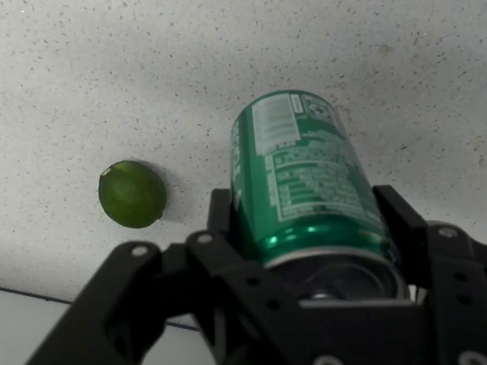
If this photo were mirrored horizontally, which would appear on the right, the barcode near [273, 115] or the green lime?
a. the green lime
b. the barcode
-> a
Moving leftward in the image from the green lime, is the gripper heading toward or away from the barcode?
a. away from
b. toward
-> a
If objects in the photo were listed from top to bottom, which of the barcode or the green lime would come later?
a. the barcode
b. the green lime
-> b
Which is safer from a crop that removes the bottom part of the photo, the barcode or the green lime?
a. the green lime
b. the barcode
-> b
